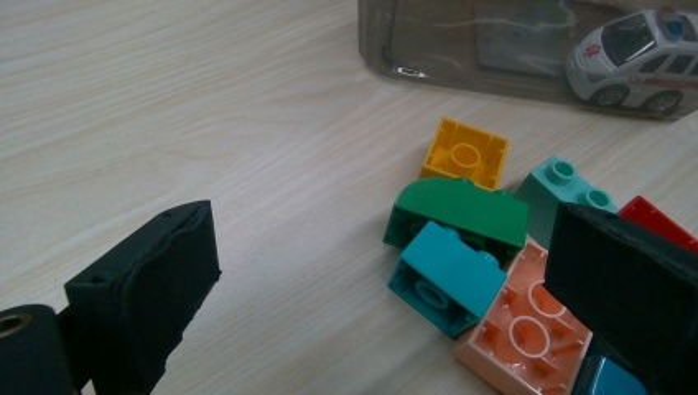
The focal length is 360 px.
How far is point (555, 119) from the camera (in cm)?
20.1
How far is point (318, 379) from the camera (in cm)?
12.8
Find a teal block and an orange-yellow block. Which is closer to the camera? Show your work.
Teal block: at (450, 277), depth: about 11.7 cm
Orange-yellow block: at (466, 153), depth: about 16.1 cm
Depths: 11.7 < 16.1
Answer: teal block
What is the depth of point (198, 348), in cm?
13.2
